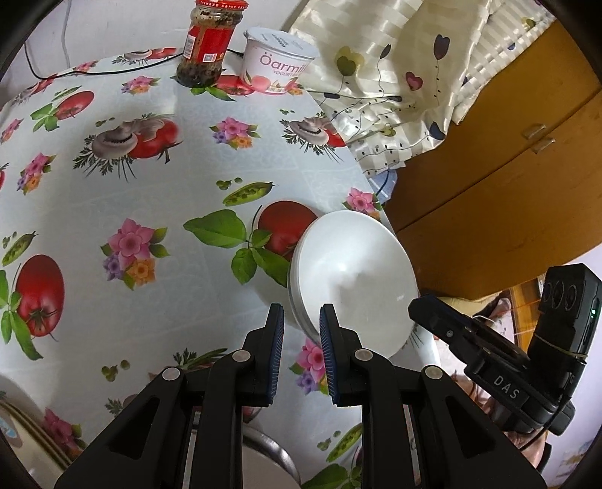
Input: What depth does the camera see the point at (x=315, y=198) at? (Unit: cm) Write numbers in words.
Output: twenty-four centimetres
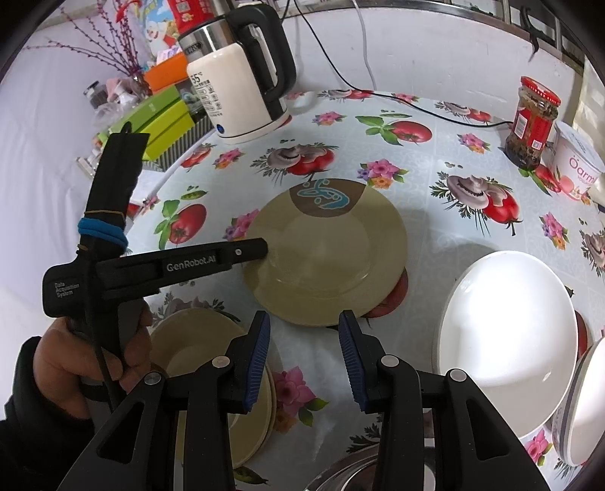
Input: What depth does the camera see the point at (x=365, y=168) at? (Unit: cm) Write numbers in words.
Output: twenty-six centimetres
